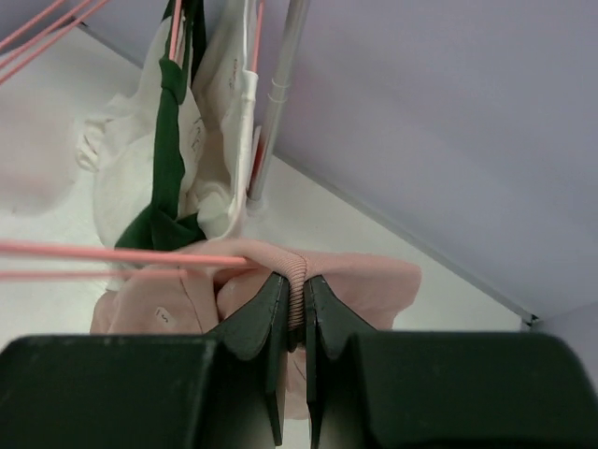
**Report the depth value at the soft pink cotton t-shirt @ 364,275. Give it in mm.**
around 164mm

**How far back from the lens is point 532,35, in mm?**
around 442mm

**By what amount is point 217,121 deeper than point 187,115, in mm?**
around 114mm

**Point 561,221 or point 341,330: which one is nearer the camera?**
point 341,330

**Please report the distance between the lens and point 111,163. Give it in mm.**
around 559mm

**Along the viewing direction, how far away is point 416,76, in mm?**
around 540mm

